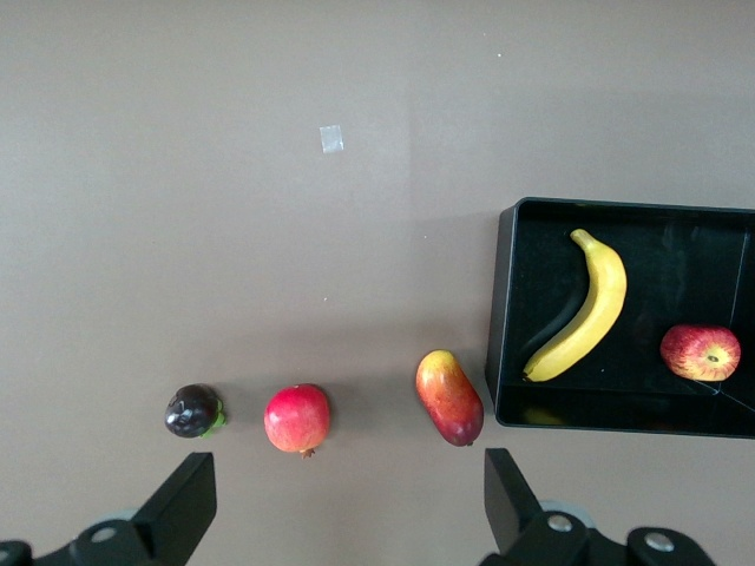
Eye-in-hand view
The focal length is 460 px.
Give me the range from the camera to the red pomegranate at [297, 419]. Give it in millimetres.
~521 mm
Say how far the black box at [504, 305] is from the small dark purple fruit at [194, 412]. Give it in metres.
~0.377 m
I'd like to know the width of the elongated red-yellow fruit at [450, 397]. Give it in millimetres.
~63 mm
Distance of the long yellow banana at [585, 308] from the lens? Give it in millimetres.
~546 mm
